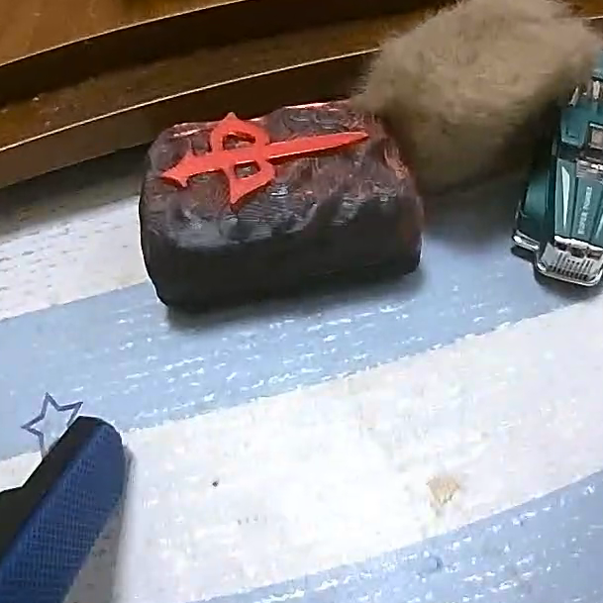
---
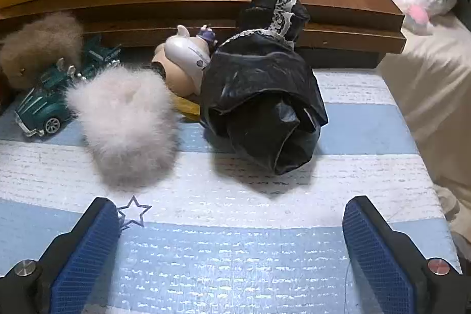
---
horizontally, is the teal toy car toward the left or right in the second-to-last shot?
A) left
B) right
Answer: B) right
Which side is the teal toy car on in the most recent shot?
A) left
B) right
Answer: A) left
